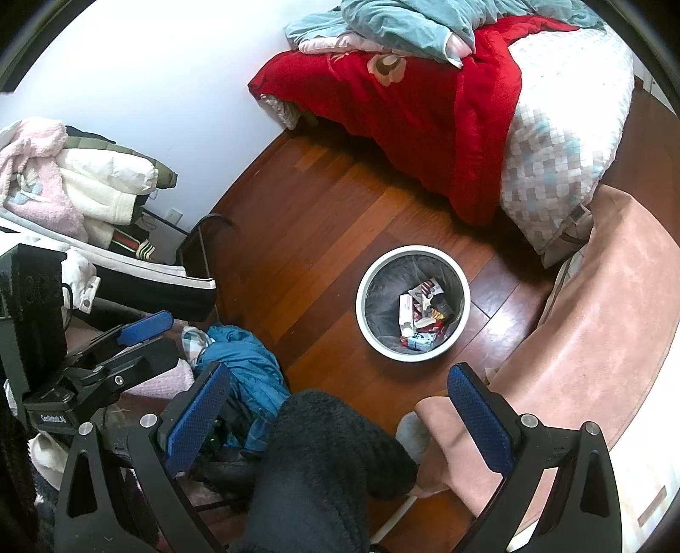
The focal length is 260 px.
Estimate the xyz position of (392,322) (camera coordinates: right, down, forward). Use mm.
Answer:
(149, 89, 702)

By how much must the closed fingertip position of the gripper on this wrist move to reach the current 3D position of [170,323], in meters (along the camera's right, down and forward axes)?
(-0.152, -0.006, 0.072)

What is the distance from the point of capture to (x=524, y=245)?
0.671 metres

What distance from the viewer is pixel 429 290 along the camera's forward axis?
0.626 meters

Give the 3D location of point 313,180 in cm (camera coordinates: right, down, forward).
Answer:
(-11.8, -52.4, 118.9)

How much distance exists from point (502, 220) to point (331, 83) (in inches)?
29.34

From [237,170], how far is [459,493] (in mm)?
1730

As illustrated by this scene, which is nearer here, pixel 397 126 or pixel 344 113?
pixel 397 126

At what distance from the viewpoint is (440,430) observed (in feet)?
1.045

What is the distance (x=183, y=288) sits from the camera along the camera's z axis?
2.392ft

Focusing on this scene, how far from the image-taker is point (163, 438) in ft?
0.183

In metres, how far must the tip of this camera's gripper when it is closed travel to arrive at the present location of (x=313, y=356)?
0.802

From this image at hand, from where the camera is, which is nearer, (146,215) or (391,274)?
(391,274)

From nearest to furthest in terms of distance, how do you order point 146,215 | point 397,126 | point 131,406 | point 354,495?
1. point 354,495
2. point 131,406
3. point 397,126
4. point 146,215

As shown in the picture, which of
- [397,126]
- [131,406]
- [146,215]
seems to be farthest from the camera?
[146,215]

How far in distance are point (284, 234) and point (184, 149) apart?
804 mm

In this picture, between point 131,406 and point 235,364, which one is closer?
point 131,406

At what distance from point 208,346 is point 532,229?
0.999 metres

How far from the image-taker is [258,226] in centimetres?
126.8

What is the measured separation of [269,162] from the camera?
4.697 ft

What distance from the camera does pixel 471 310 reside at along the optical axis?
707 millimetres

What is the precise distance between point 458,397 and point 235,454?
2.511ft

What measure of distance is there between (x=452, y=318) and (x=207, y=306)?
768mm

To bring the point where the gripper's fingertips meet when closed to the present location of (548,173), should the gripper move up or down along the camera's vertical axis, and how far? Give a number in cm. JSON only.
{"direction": "up", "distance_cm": 25.6}

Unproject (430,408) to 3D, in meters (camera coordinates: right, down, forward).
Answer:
(0.148, 0.191, 0.372)

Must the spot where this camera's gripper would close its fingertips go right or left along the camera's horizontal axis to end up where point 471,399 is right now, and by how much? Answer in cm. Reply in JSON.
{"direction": "right", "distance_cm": 4.8}

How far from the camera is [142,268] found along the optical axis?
618 millimetres
